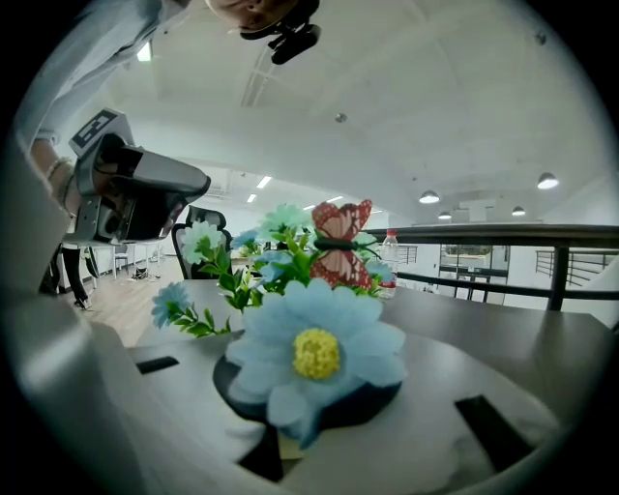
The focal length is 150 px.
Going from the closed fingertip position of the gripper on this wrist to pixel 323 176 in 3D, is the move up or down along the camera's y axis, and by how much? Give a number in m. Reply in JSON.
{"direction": "up", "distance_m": 1.565}

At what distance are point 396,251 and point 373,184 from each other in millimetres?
4179

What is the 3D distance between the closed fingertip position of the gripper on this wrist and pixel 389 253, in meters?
0.431

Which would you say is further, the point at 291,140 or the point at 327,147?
the point at 327,147

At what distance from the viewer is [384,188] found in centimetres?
417.4

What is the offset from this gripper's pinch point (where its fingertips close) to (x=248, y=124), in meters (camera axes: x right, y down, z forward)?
(-1.126, -2.206, 1.950)

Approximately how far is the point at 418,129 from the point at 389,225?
355.8 cm

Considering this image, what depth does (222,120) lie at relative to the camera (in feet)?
5.997

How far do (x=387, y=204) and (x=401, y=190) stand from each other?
101.3cm

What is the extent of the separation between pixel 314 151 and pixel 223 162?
1.826 meters

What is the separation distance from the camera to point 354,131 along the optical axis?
9.112 feet

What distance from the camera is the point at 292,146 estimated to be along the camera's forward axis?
2565 millimetres

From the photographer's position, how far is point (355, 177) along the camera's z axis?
350.6 cm

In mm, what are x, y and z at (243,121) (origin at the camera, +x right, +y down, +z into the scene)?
(-1211, -2189, 1999)

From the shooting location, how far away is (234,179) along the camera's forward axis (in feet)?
17.652

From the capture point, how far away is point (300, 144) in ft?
8.605

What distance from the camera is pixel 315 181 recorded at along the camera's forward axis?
9.894ft

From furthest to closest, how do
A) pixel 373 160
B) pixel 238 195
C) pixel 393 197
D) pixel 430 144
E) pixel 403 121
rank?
1. pixel 238 195
2. pixel 393 197
3. pixel 373 160
4. pixel 430 144
5. pixel 403 121

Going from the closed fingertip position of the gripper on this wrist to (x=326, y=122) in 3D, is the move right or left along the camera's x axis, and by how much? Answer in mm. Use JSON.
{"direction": "right", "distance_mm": 335}

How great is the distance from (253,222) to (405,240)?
7604 millimetres

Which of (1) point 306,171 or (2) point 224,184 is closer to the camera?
(1) point 306,171

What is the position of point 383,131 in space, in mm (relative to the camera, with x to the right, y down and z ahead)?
(1653, -2575, 2654)

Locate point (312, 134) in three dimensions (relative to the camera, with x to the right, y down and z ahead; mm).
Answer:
(33, -2316, 2666)

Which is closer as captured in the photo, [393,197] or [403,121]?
[403,121]

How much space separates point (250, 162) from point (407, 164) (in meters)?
4.204

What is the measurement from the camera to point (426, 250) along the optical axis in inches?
254.85

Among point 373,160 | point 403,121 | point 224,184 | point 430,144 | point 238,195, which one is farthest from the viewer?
point 238,195
